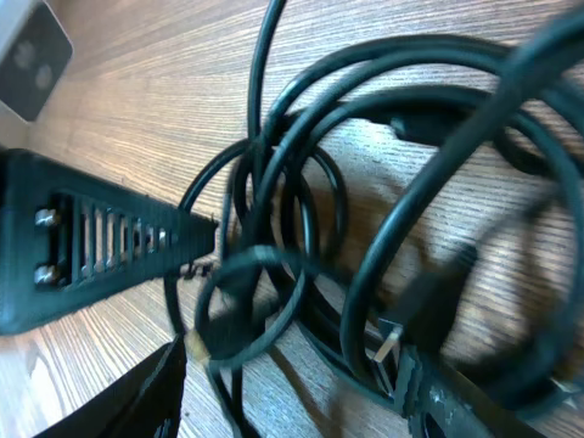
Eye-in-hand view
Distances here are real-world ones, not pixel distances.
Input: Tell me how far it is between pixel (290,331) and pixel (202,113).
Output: They're about 171 mm apart.
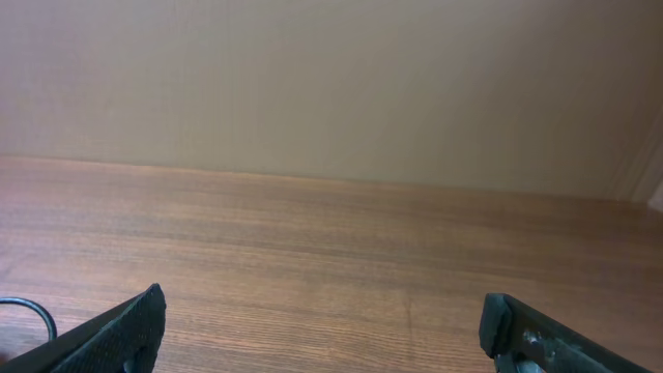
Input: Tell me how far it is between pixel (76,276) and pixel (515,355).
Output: They're about 433 mm apart.
